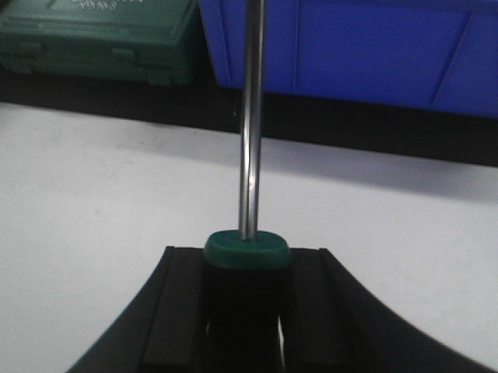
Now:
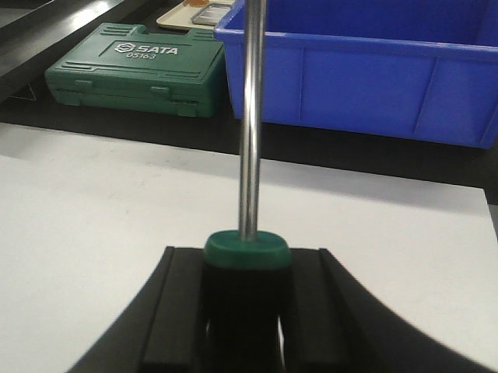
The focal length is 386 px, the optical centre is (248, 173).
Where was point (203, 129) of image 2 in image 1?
[181, 100]
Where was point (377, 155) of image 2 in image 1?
[387, 129]
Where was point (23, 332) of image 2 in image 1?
out of view
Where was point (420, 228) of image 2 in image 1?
[438, 222]
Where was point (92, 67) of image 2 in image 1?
[40, 25]
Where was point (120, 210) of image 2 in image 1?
[87, 208]
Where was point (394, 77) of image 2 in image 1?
[415, 36]
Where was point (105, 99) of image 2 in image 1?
[60, 66]
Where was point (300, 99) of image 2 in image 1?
[296, 63]
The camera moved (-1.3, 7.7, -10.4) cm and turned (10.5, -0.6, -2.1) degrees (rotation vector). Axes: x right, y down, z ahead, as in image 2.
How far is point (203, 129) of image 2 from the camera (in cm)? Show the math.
Match in image 1: (181, 100)
Lens distortion: small
Without the rotation = (181, 100) rotated by (-10.5, 0.6, 2.1) degrees = (188, 169)
Disparity in y = 169 - 129 = 40 px
Pixels from centre = 169 - 173 = -4 px
Depth = (focal length * move down - pixels from centre * move ahead) / disparity = (386 * 7.7 - (-4) * (-10.4)) / 40 = (2972.2 - 41.6) / 40 = 2930.6 / 40 = 73.3 cm
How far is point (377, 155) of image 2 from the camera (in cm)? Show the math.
Match in image 1: (387, 129)
Lens distortion: small
Without the rotation = (387, 129) rotated by (-10.5, 0.6, 2.1) degrees = (391, 205)
Disparity in y = 205 - 155 = 50 px
Pixels from centre = 205 - 173 = 32 px
Depth = (focal length * move down - pixels from centre * move ahead) / disparity = (386 * 7.7 - 32 * (-10.4)) / 50 = (2972.2 - (-332.8)) / 50 = 3305 / 50 = 66.1 cm
